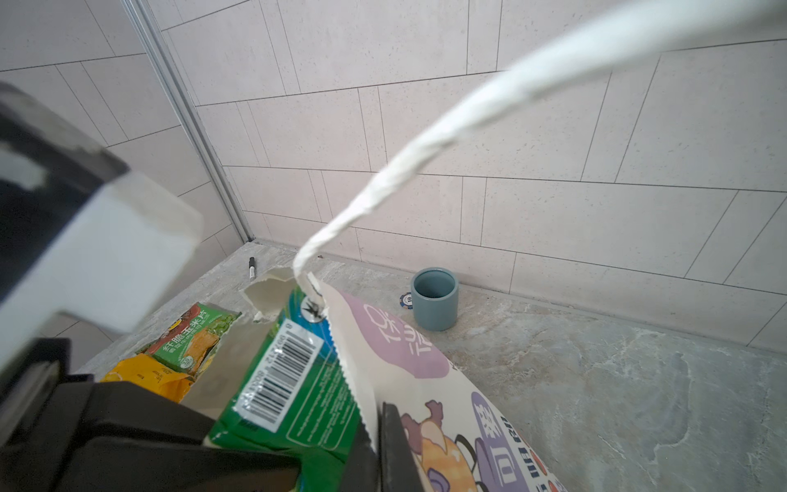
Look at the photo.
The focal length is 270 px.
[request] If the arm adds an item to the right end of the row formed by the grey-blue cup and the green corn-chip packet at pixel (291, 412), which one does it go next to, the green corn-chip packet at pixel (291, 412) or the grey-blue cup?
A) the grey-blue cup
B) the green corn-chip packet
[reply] A
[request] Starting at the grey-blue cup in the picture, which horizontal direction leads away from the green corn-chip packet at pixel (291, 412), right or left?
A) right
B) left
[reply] A
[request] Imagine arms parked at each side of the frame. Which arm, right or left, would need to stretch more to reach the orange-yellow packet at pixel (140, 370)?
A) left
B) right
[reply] B
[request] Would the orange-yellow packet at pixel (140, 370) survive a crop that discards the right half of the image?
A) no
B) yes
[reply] B
